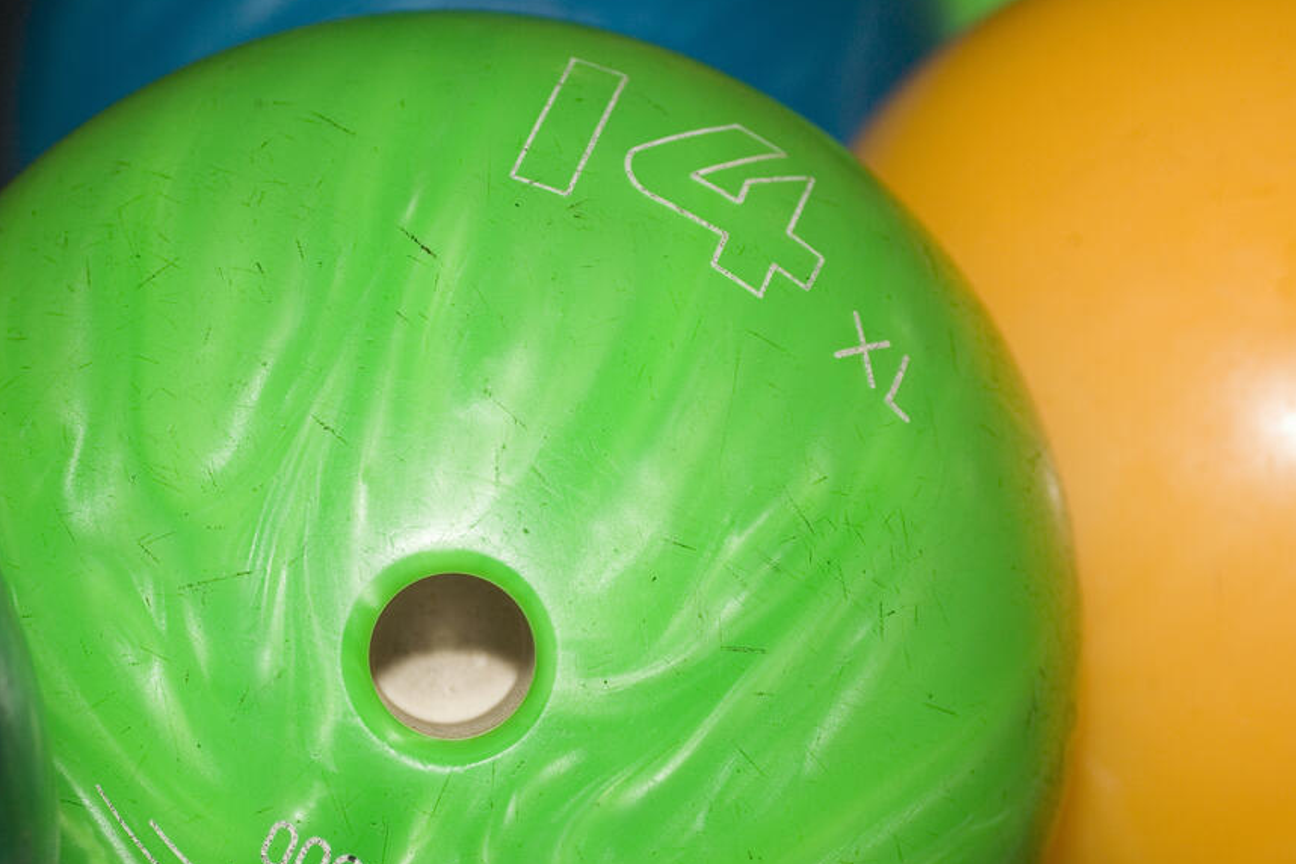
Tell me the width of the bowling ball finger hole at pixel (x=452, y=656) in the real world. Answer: 0.029 meters
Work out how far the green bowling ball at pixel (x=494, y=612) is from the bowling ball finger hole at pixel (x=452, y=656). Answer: 0.013 meters
